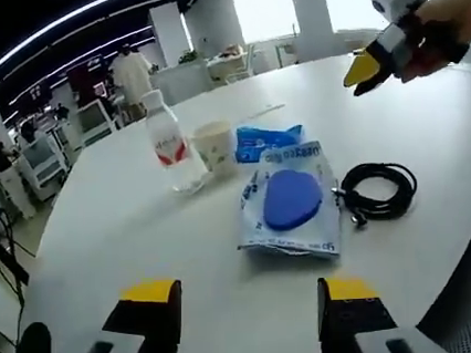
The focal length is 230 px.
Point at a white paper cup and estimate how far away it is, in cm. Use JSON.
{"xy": [211, 138], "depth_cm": 35.4}
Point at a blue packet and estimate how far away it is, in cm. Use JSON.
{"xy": [255, 141], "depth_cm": 45.0}
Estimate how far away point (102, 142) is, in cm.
90.6
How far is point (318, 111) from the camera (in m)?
0.56
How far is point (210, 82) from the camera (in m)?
1.71
